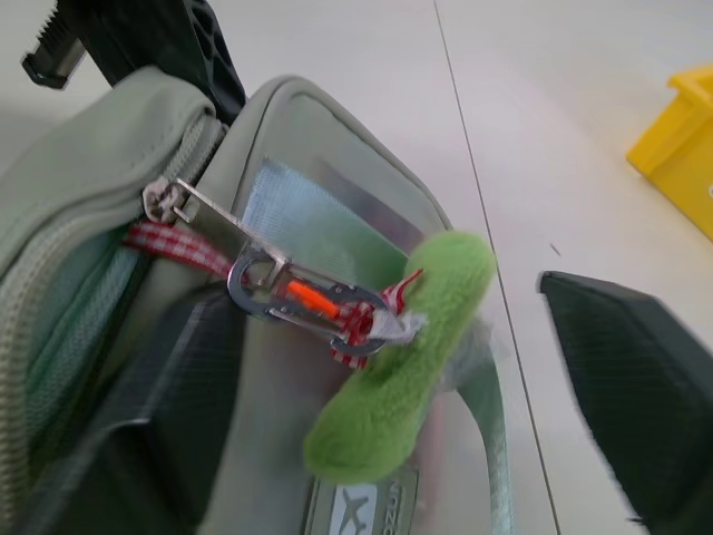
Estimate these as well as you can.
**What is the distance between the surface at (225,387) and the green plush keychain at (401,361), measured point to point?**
3.7cm

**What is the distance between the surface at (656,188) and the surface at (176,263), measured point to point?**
41.3cm

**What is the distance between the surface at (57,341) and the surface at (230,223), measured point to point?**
3.7cm

